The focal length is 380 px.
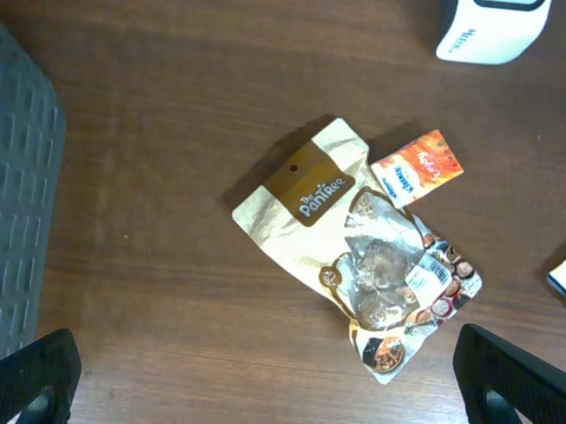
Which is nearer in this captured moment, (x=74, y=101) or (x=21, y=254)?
(x=21, y=254)

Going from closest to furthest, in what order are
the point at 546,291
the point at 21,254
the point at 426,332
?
the point at 21,254, the point at 426,332, the point at 546,291

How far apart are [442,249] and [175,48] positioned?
1.165ft

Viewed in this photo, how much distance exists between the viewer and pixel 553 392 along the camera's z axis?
0.066m

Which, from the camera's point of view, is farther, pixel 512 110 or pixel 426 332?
pixel 512 110

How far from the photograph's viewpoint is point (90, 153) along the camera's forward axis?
392 mm

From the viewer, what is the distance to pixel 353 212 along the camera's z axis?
0.370 meters

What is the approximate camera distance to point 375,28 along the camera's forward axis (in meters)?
0.429

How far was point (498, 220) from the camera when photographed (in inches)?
16.43

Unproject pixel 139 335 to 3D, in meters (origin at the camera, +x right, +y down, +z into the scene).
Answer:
(-0.144, 0.124, 0.378)

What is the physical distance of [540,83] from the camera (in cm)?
43.7

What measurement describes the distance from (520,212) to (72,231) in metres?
0.474

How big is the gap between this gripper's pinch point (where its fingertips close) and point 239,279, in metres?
0.300

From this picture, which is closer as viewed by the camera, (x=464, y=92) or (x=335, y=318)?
(x=335, y=318)

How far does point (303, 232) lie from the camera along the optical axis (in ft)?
1.195

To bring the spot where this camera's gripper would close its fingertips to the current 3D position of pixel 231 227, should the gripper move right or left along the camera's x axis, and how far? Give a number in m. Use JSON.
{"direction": "left", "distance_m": 0.049}

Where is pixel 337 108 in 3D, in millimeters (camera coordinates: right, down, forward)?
(59, -112, 417)

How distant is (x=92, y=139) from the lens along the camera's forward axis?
15.49 inches

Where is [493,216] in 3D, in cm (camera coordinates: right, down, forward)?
(22.6, 0.4, 41.7)

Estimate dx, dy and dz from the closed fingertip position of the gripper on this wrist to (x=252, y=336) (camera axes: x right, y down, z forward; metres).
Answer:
(-0.026, 0.092, 0.291)

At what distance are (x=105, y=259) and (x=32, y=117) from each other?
0.150 metres

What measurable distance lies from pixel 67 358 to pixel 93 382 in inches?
13.37

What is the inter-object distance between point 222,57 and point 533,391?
41.3 cm

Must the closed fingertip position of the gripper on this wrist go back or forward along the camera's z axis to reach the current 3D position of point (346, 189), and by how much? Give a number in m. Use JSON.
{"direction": "forward", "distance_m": 0.277}

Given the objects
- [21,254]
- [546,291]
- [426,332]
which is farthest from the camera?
[546,291]

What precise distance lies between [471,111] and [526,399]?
41.7 centimetres

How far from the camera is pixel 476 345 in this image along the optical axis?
0.088 m
